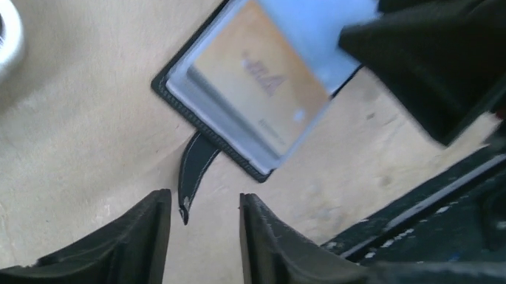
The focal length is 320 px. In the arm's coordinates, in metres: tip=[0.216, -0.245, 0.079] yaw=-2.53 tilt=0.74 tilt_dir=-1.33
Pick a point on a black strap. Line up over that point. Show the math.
Black strap: at (202, 150)
Where the gripper would land: (178, 168)
Offset right in the picture ≈ 0.015 m
Offset up in the picture ≈ 0.011 m
Picture right, in the arm's axes = (cos(yaw), sin(yaw)) = (cos(-2.53), sin(-2.53)) = (-0.819, -0.574)
Picture up, in the arm's axes = (-sin(yaw), cos(yaw)) = (0.574, -0.819)
Move = offset right * picture right + offset up * picture up = 0.015 * (-0.819, -0.574) + 0.011 * (0.574, -0.819) = (-0.006, -0.018) m
Goal = tip + move = (0.216, -0.245) + (-0.006, -0.018) = (0.210, -0.263) m
Distance to move = sqrt((-0.006)^2 + (-0.018)^2) = 0.019 m
Lined up to begin with (within 0.02 m)? 0.019 < 0.02, so yes
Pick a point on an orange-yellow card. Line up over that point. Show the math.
Orange-yellow card: at (250, 67)
Where the gripper would land: (178, 168)
Offset right in the picture ≈ 0.040 m
Offset up in the picture ≈ 0.064 m
Picture right, in the arm's axes = (cos(yaw), sin(yaw)) = (cos(-2.53), sin(-2.53)) = (-0.819, -0.574)
Picture up, in the arm's axes = (-sin(yaw), cos(yaw)) = (0.574, -0.819)
Move = offset right * picture right + offset up * picture up = 0.040 * (-0.819, -0.574) + 0.064 * (0.574, -0.819) = (0.004, -0.075) m
Goal = tip + move = (0.216, -0.245) + (0.004, -0.075) = (0.220, -0.320) m
Distance to move = sqrt(0.004^2 + (-0.075)^2) = 0.075 m
Lined up to begin with (within 0.02 m)? 0.075 >= 0.02, so no
